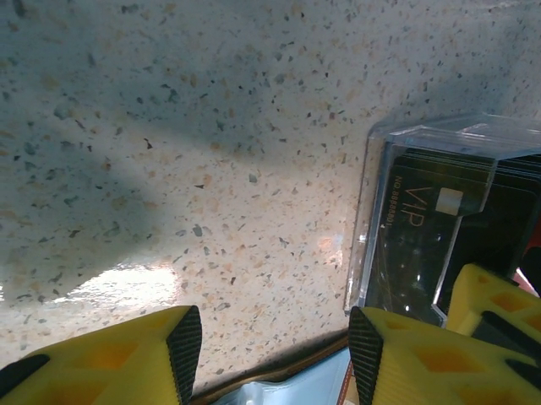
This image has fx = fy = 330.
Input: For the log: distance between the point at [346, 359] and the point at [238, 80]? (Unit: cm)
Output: 16.7
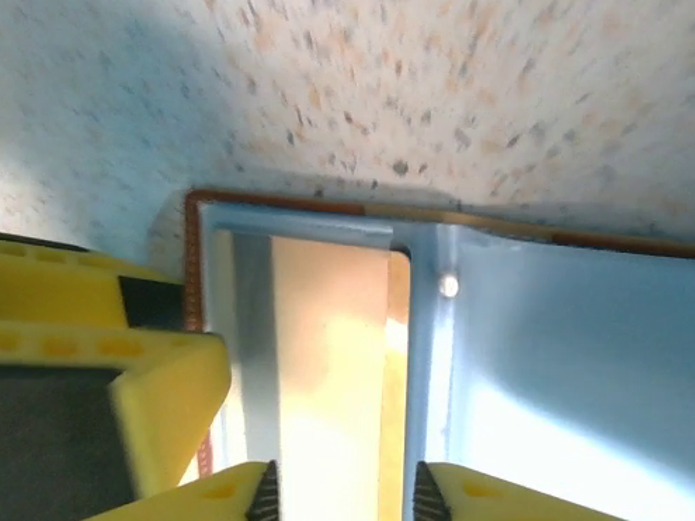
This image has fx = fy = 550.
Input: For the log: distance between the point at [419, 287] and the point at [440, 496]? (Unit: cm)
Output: 5.8
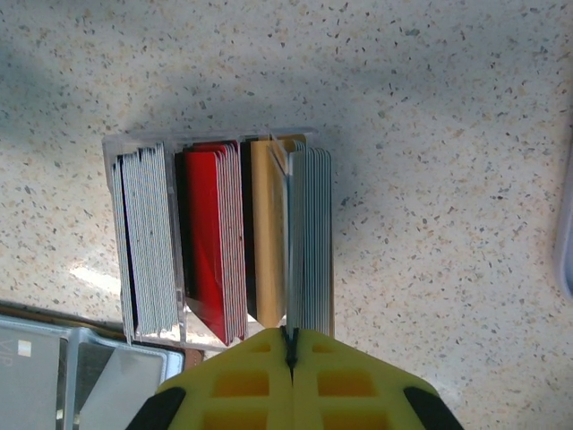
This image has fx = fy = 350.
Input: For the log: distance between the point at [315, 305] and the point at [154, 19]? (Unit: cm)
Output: 17.6
